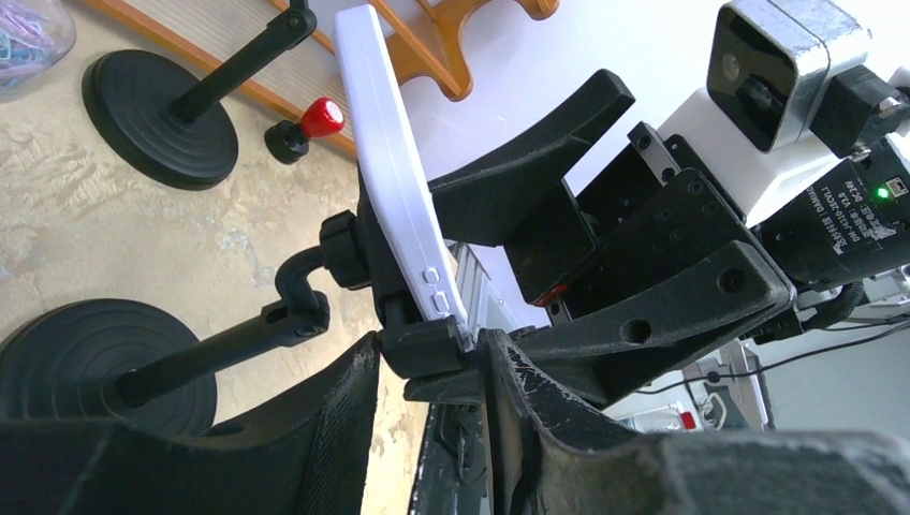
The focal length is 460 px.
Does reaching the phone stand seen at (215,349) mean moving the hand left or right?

Left.

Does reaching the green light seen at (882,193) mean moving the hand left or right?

Right.

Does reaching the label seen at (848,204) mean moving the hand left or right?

Right.

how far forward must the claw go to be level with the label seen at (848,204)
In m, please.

0.062 m.

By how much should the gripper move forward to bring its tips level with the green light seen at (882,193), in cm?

5.9 cm.

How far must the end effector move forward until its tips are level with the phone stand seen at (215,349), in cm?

3.3 cm.

